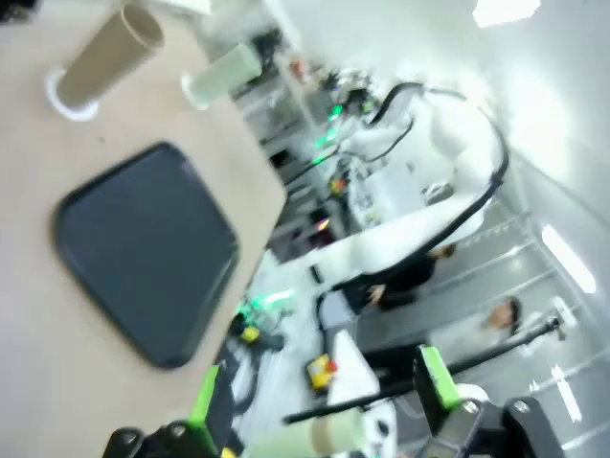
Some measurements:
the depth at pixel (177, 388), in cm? Approx. 39.9 centimetres
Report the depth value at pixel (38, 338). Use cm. Approx. 25.8 centimetres
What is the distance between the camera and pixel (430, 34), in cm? Approx. 450.2 centimetres
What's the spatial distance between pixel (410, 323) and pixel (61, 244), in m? Approx. 3.677 metres
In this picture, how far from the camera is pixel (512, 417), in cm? Approx. 8.0 centimetres
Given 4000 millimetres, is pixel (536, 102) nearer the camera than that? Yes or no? Yes
